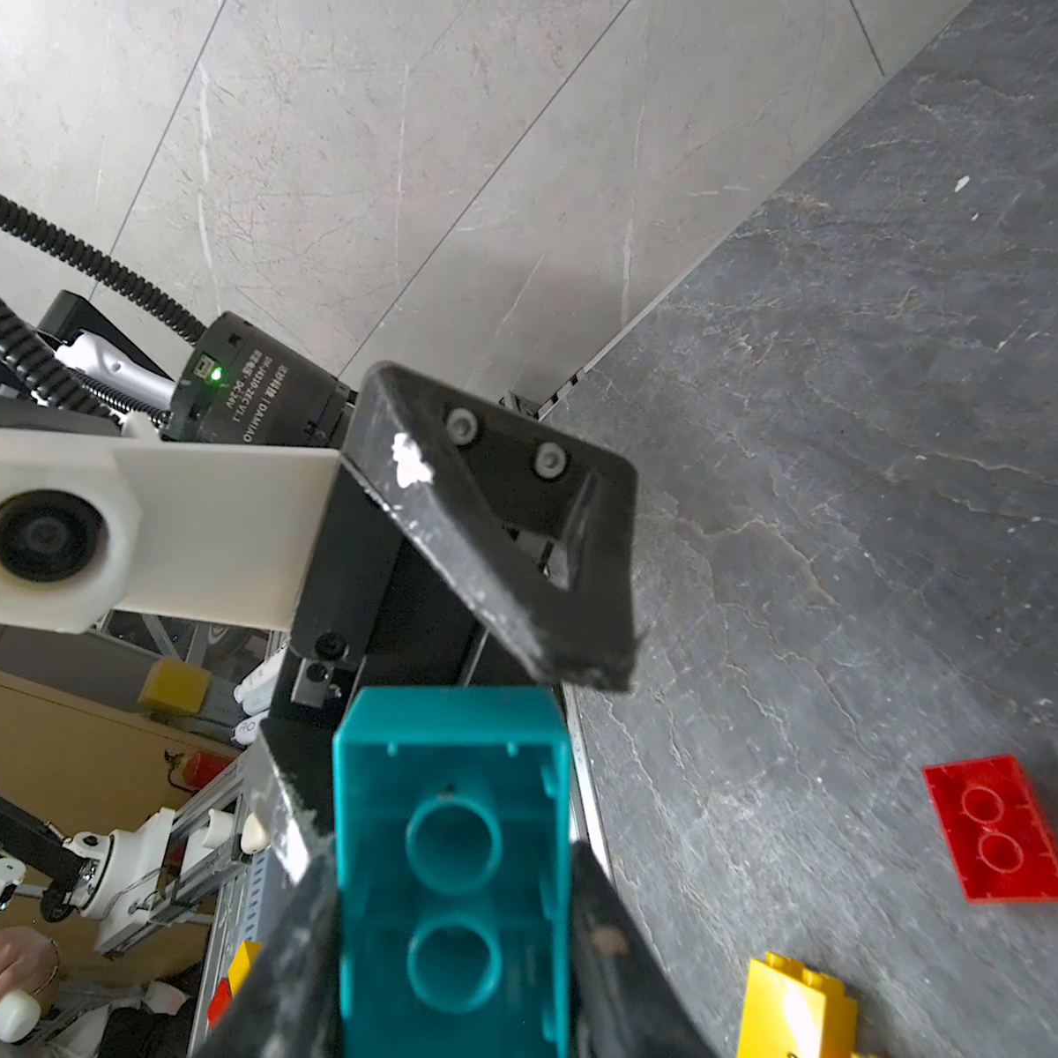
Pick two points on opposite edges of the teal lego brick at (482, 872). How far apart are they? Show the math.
Real span ≈ 2.9 cm
Opposite edges: (339, 872), (568, 872)
Span in the image = 568 - 339 = 229 px
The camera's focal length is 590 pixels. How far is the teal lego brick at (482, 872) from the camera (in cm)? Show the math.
Depth = focal length · real span / span in the image = 590 · 2.9 / 229 = 7.5 cm
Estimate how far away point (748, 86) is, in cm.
54.1
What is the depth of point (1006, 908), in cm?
23.4
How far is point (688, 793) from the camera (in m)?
0.352
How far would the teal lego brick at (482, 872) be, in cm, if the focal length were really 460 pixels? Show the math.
Depth = focal length · real span / span in the image = 460 · 2.9 / 229 = 5.8 cm
